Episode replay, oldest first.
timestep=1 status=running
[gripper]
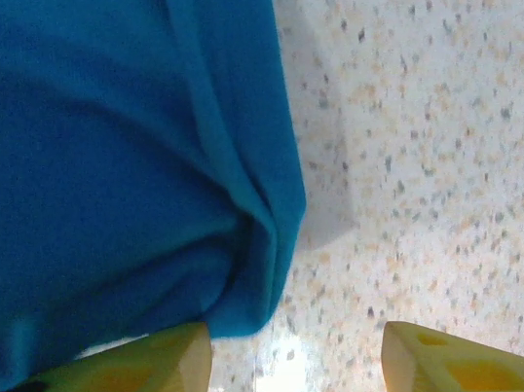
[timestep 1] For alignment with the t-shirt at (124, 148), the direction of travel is left.
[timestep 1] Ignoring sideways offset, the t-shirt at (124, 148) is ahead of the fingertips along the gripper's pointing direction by 0.7 in.
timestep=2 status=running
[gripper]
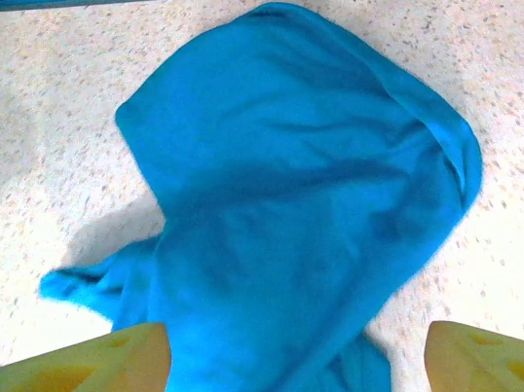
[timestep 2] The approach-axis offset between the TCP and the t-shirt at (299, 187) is 5.9 in.
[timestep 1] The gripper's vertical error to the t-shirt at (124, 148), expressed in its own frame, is 1.7 in up.
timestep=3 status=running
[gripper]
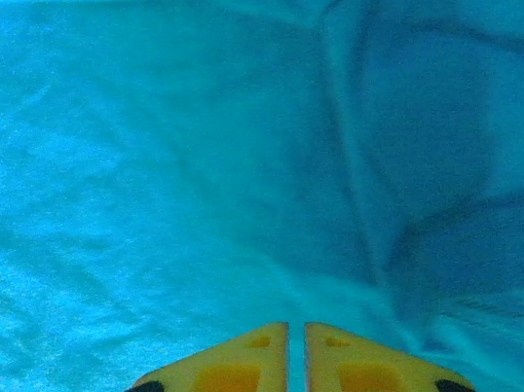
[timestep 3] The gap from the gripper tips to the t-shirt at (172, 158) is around 2.5 in.
